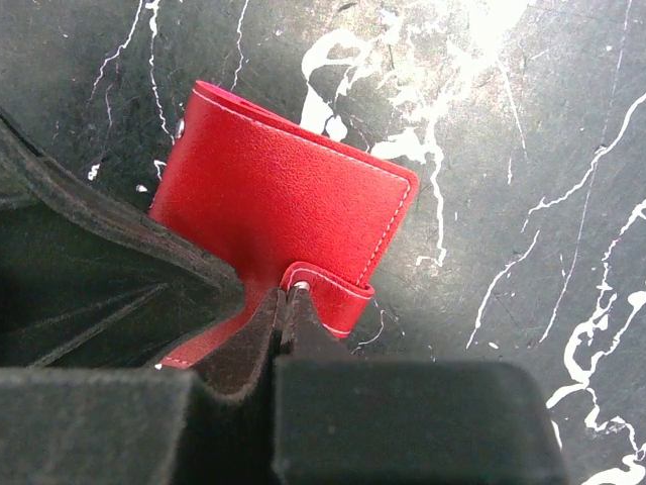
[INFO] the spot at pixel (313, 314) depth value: 4.5 inches
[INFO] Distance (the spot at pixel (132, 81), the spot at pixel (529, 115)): 5.3 inches
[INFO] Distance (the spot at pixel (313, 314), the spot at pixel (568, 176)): 4.2 inches
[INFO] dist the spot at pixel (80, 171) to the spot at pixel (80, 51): 1.6 inches
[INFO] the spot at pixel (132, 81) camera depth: 5.8 inches
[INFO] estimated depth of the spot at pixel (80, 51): 5.6 inches
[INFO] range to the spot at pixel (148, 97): 5.8 inches
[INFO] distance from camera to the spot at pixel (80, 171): 6.1 inches
